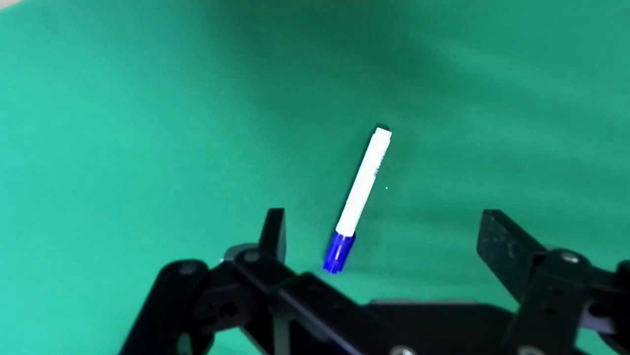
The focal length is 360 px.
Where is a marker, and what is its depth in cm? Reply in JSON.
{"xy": [344, 235], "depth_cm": 31.2}
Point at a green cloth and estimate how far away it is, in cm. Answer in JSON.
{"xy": [193, 109], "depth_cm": 29.9}
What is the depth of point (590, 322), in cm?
11.4
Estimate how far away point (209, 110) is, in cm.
29.9
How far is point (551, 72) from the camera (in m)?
0.298
